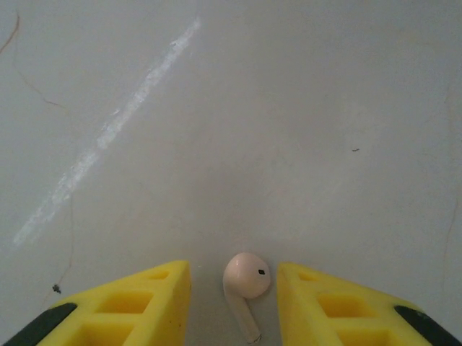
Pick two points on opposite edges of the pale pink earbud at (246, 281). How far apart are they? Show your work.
True span ≈ 2.6 cm
Endpoints: (238, 322), (252, 253)
Span in pixels = sqrt((252 - 238)^2 + (322 - 253)^2) = 70 px
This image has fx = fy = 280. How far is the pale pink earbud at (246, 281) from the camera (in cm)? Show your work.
Distance from the camera = focal length * true span / span in pixels = 280 * 2.6 / 70 = 10.4 cm
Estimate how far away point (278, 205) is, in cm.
11.0
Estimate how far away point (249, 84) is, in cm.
11.4
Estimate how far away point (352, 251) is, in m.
0.110
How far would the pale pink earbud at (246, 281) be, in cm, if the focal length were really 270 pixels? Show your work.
Distance from the camera = focal length * true span / span in pixels = 270 * 2.6 / 70 = 10.0 cm
